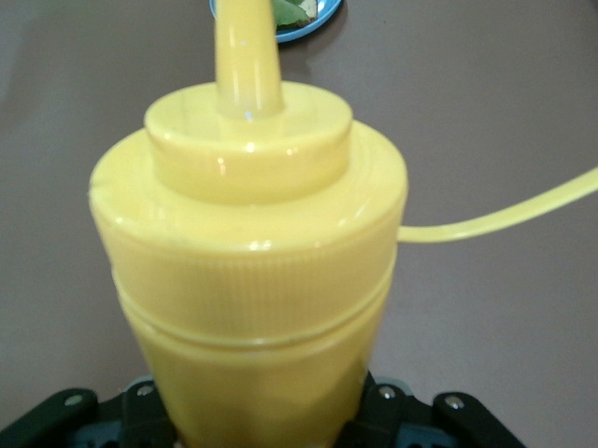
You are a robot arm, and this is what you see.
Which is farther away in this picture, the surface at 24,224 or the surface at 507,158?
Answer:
the surface at 24,224
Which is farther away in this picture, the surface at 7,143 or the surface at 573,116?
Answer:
the surface at 7,143
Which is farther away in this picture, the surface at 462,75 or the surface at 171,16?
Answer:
the surface at 171,16
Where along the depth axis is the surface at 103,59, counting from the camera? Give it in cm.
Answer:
54.6 centimeters
